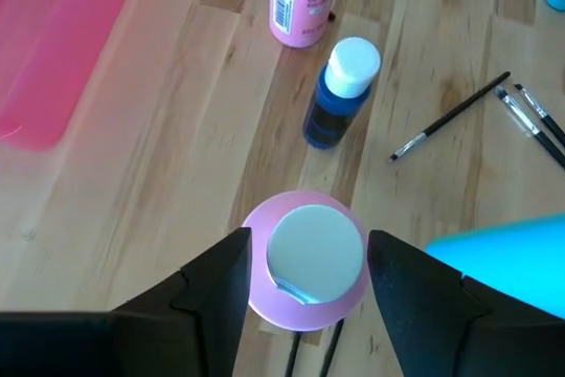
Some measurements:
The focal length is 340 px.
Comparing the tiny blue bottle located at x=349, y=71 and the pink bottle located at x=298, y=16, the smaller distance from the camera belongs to the tiny blue bottle.
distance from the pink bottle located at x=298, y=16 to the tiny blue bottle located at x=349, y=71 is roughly 108mm
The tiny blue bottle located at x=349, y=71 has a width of 31mm.
